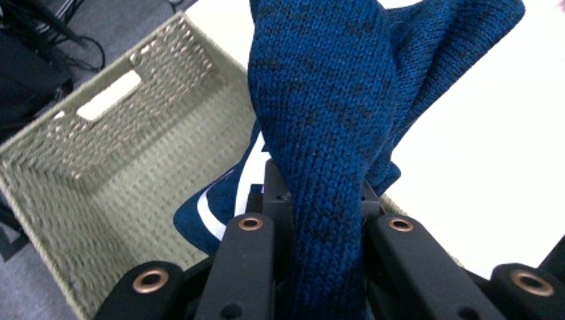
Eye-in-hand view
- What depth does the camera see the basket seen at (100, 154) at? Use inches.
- 15.7 inches
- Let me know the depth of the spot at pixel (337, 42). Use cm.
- 9.3 centimetres
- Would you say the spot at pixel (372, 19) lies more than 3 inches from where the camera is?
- Yes
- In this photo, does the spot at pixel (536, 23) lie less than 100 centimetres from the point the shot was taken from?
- Yes
